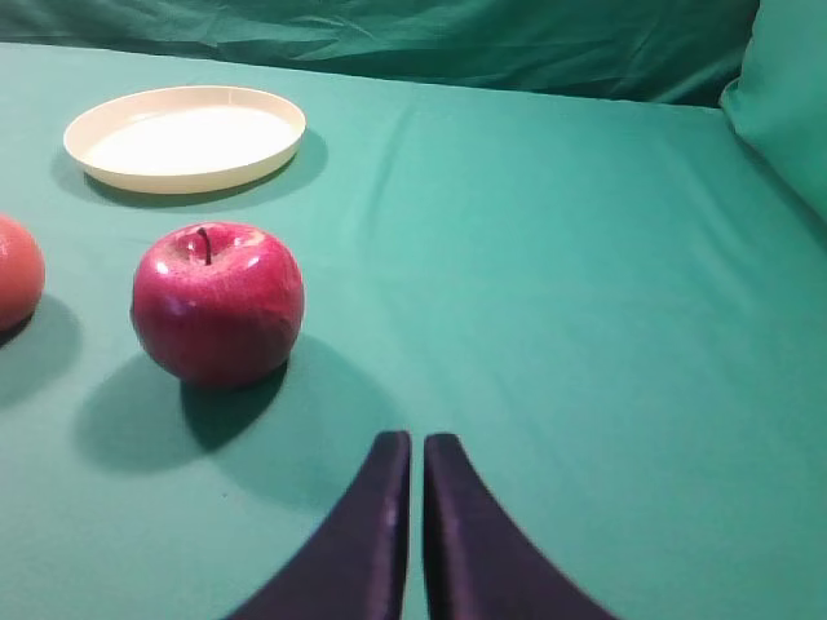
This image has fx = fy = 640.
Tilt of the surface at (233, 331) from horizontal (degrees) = 74
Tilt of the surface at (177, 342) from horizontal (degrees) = 80
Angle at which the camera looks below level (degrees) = 38
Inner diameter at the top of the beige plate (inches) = 7.0
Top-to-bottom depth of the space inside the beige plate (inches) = 0.8
